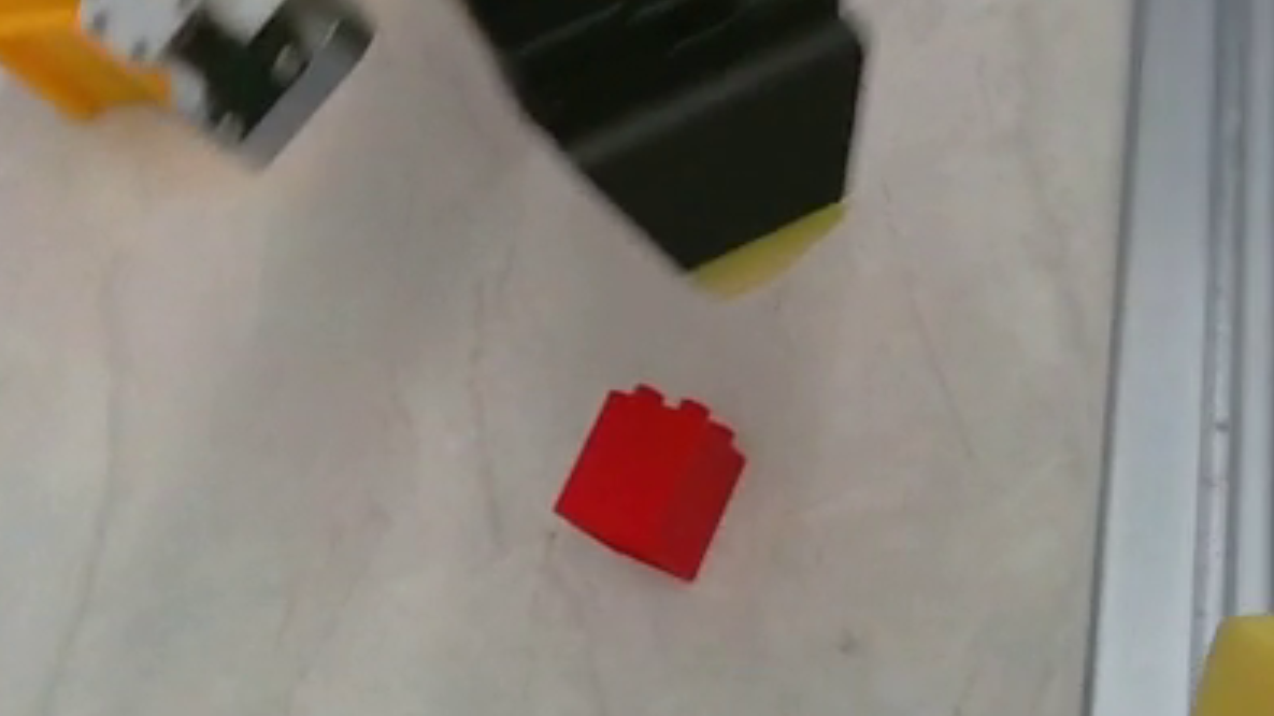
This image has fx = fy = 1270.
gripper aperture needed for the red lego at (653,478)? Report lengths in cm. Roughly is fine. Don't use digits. four centimetres
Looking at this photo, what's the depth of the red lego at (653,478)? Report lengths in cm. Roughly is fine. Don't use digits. thirty-four centimetres
